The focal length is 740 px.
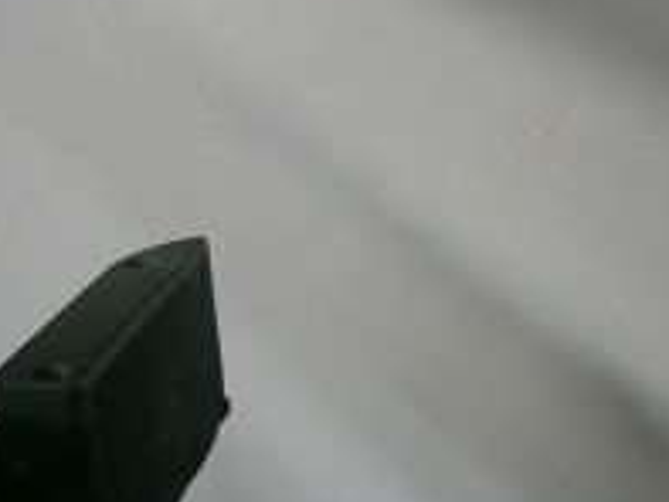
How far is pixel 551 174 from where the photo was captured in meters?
0.152

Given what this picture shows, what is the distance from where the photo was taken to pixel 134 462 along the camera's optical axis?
0.250 feet

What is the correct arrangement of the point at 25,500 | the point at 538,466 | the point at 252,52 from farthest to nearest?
the point at 252,52 → the point at 538,466 → the point at 25,500

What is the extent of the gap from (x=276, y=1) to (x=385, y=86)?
49mm

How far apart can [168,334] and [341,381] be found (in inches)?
2.47

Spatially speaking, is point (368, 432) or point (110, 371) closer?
point (110, 371)

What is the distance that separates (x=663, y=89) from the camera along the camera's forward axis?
0.154 meters

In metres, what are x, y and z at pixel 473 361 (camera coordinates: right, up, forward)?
(0.026, -0.021, 0.136)

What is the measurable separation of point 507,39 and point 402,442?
10.0 centimetres

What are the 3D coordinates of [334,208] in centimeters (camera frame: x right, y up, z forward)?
(0.1, 0.9, 16.5)

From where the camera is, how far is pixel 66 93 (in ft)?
0.706

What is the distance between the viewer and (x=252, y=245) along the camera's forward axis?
0.549 feet

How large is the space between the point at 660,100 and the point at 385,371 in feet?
0.272

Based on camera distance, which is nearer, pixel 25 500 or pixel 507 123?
pixel 25 500

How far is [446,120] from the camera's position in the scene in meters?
0.168

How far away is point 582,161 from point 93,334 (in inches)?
4.31

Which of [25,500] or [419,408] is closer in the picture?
[25,500]

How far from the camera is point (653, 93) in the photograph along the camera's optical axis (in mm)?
155

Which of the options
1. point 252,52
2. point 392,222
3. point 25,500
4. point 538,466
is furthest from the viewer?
point 252,52

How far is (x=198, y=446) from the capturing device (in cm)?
9.2

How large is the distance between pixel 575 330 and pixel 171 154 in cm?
10.9

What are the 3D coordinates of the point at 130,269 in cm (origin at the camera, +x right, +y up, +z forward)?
(-2.4, -0.2, 9.3)

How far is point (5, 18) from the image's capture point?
243 millimetres
